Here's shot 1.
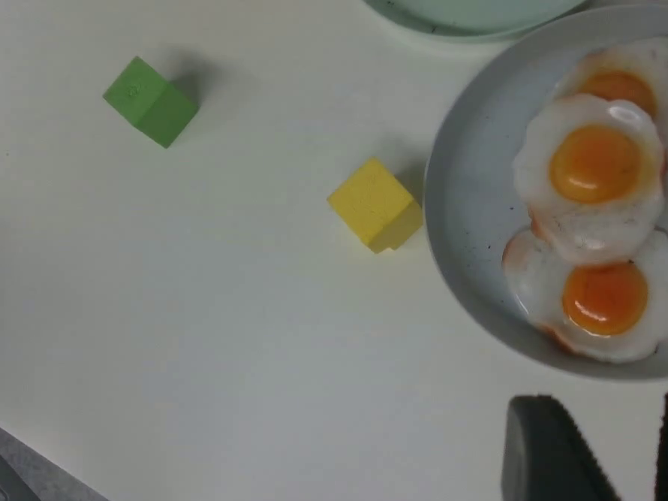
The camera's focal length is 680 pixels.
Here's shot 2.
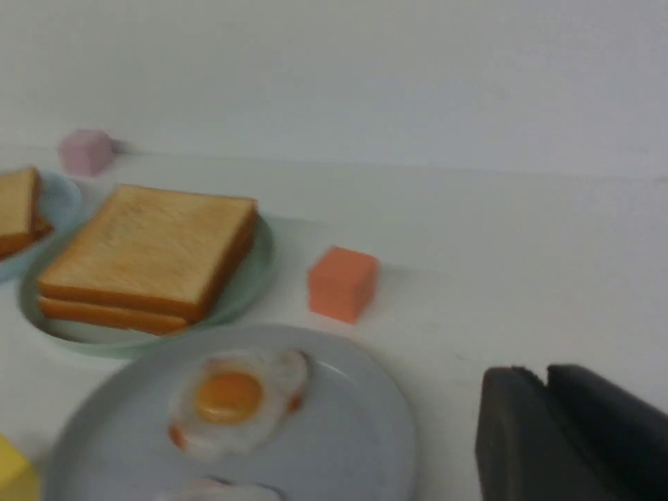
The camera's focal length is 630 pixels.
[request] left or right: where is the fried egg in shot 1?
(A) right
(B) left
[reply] (A) right
